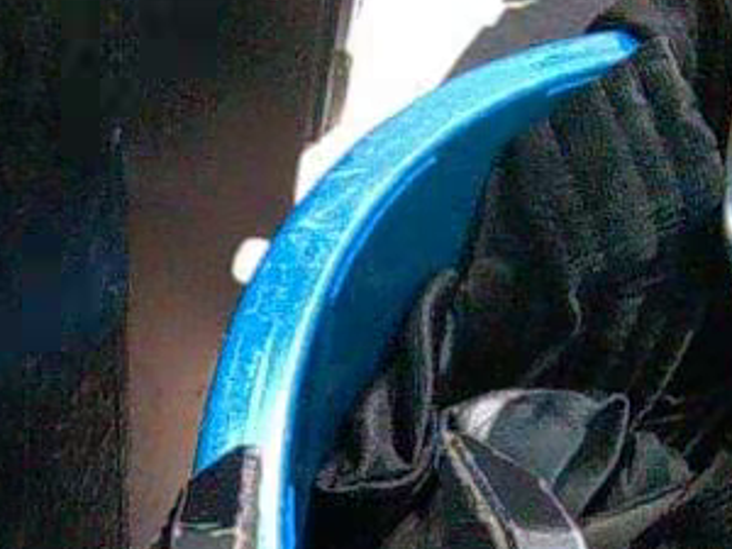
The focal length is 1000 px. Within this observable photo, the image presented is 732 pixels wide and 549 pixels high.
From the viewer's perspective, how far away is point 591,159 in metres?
0.238

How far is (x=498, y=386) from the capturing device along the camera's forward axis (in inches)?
9.59

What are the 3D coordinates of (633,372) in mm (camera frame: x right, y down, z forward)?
(62, 23, 244)

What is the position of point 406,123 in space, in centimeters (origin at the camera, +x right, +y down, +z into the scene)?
(0.8, -3.1, 21.3)

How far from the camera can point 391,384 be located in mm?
234

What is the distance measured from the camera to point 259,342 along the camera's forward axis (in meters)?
0.160

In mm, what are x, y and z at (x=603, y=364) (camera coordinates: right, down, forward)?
(55, 22, 242)

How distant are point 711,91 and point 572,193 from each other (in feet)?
0.133

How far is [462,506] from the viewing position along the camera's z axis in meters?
0.102

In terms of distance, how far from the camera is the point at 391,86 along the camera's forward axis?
1299 mm

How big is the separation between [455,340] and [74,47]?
11.8 centimetres

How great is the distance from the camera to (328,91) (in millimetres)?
1146

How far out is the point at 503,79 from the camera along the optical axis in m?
0.243

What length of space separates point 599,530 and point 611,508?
0.017 m

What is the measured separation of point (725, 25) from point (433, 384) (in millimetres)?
107

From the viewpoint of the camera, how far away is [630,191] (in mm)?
235
